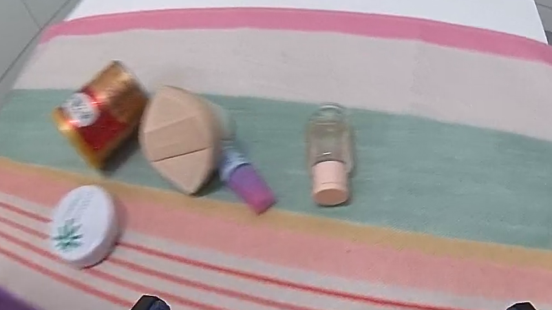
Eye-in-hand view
Operator: The jar near (99,113) sits toward which compass direction, east or west, if this photo was taken with the camera level and looking north?
Robot: West.
Operator: Keeping the tube near (247,181) visible while masking the compact near (83,227), from which side of the image should a card slide in: right or left?
Robot: Left.
Operator: Sweeping a sheet leftward across the whole view, which ends up covered first: the tube near (247,181) or the jar near (99,113)?
Robot: The tube.
Operator: If the puff near (179,141) tows the compact near (83,227) behind it, which way is the pair heading in the image, right or left?
Robot: Right.
Operator: If the image were spun a whole turn in its own plane, would the puff near (179,141) lie to the right or left of the bottle near (329,155)?
Robot: Left.
